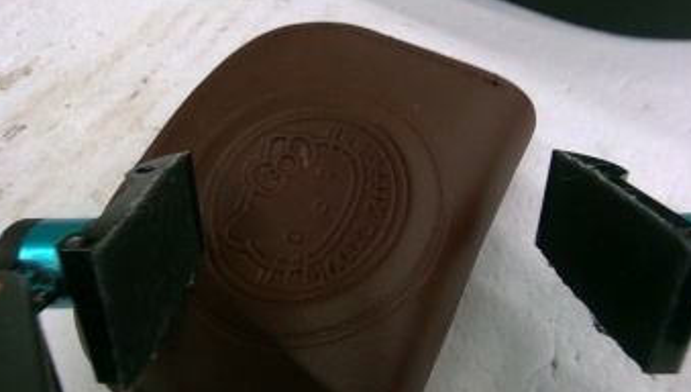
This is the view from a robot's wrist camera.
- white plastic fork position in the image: Not in view
